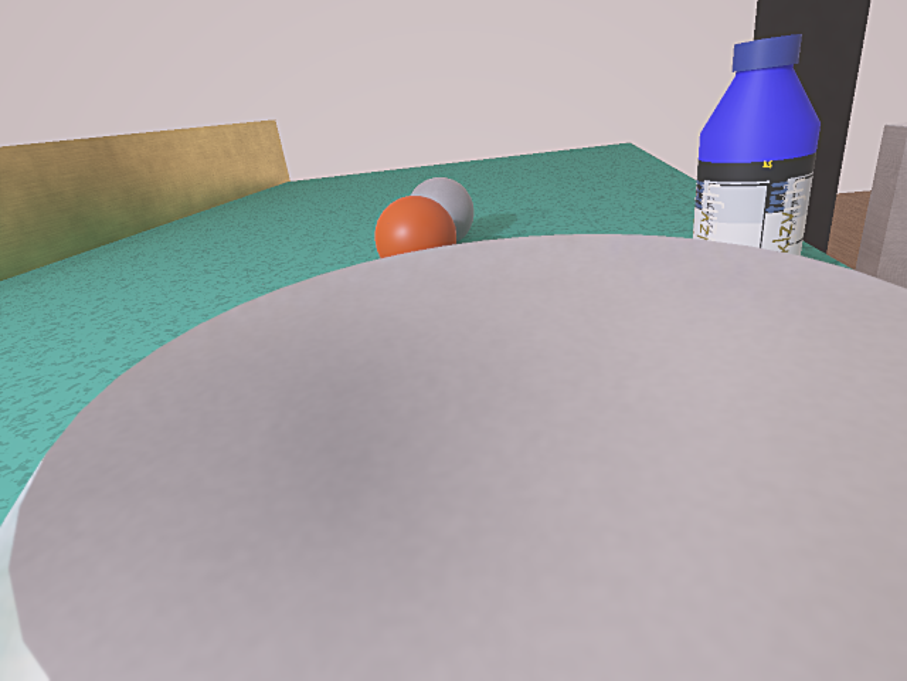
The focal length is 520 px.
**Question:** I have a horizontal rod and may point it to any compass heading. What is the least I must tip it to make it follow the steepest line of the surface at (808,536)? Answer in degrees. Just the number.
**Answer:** 0

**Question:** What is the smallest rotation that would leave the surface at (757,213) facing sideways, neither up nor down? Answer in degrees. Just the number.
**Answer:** 0

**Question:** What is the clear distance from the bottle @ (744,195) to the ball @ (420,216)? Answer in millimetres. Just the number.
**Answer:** 175

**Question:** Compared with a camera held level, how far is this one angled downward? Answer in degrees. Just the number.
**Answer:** 24

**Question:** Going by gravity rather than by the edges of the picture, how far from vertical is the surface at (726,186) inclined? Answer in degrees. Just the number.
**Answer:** 0

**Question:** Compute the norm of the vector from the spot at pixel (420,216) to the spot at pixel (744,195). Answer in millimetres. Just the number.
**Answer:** 216

